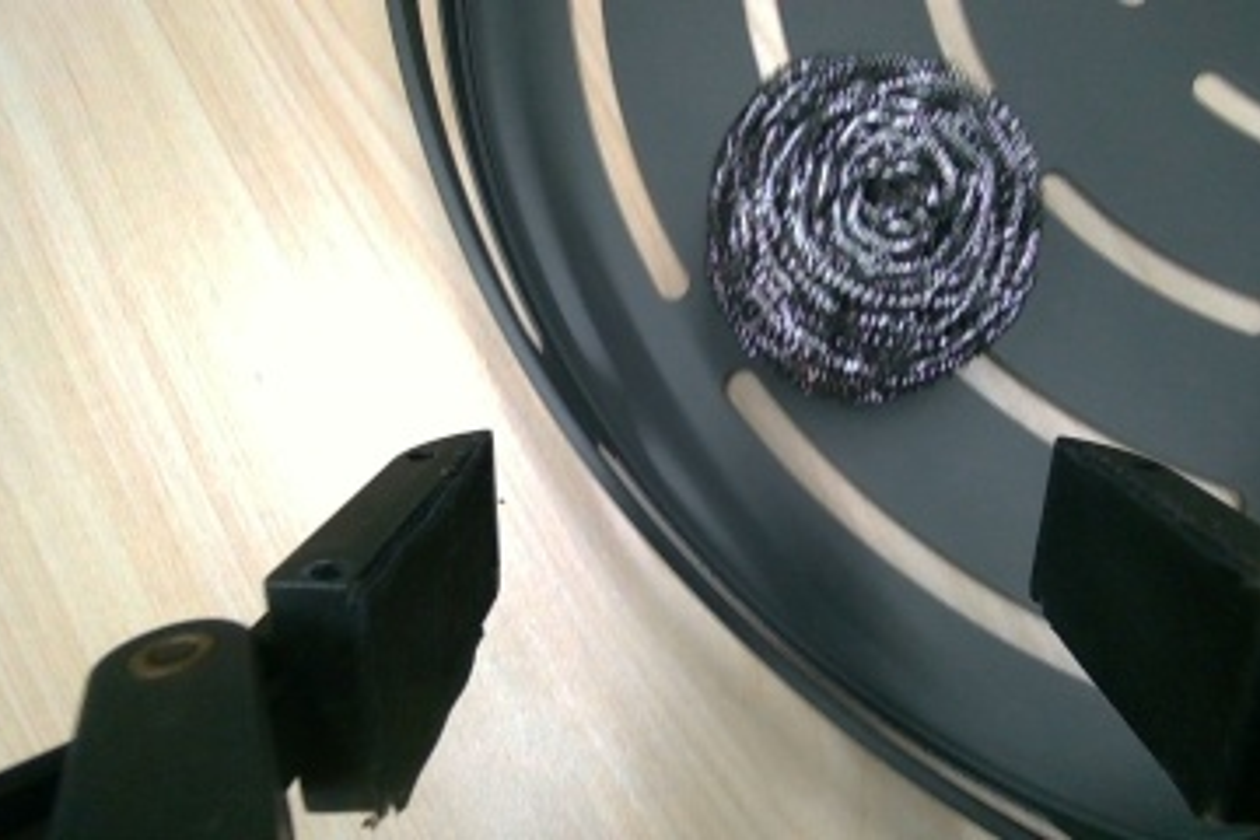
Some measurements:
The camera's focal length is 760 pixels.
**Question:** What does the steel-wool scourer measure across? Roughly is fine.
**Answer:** 58 millimetres.

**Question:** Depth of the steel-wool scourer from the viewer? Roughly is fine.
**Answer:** 129 millimetres.

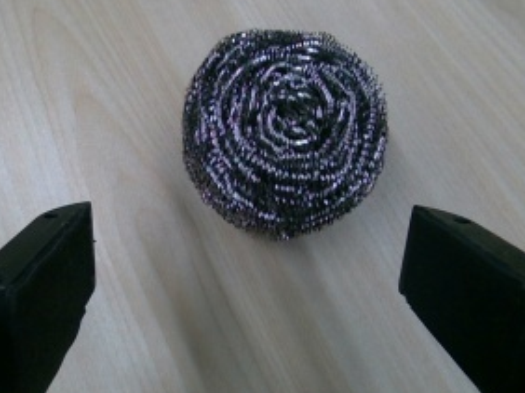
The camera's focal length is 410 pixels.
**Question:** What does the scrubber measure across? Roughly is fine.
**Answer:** 57 millimetres.

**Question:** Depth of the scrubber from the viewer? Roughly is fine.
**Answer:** 109 millimetres.

